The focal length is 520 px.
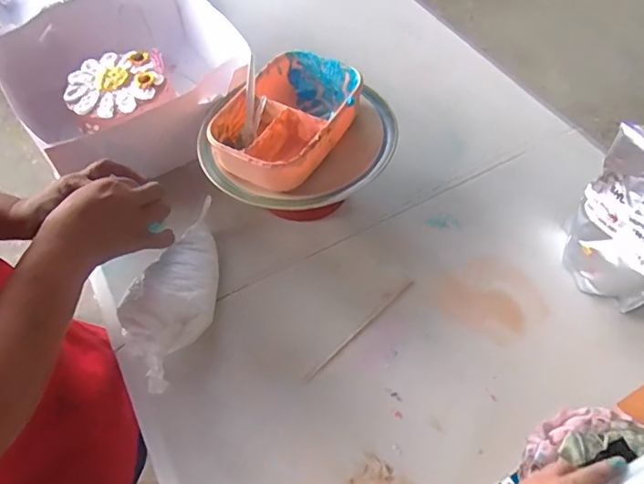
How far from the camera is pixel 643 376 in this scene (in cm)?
62.5

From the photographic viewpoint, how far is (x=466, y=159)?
81.7cm

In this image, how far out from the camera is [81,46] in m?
0.95

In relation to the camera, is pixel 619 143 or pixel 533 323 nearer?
pixel 619 143

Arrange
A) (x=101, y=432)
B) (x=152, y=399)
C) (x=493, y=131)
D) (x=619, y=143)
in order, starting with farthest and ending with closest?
(x=493, y=131) → (x=101, y=432) → (x=152, y=399) → (x=619, y=143)

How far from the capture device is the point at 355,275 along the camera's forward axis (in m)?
0.67

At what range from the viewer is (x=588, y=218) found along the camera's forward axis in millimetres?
631

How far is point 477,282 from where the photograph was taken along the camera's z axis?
2.165ft

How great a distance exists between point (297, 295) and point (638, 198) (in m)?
0.39

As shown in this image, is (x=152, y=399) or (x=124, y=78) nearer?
(x=152, y=399)

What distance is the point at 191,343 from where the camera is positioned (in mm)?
608

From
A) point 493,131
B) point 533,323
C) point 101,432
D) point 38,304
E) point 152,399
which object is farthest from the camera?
point 493,131

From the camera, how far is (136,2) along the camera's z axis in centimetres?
95.1

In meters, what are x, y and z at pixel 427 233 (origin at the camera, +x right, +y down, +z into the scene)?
(0.151, -0.012, 0.741)

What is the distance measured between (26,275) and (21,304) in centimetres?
3.2

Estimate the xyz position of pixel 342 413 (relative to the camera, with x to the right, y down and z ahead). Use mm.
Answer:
(23, 193, 583)

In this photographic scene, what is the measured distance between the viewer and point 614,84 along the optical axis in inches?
79.74

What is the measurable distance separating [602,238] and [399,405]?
1.036 feet

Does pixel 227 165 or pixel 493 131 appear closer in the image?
pixel 227 165

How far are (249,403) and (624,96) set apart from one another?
198.1 cm

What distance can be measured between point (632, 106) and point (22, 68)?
6.724 feet

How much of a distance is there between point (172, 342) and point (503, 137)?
1.974 feet

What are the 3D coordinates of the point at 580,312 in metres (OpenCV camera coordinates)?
(0.335, 0.092, 0.670)
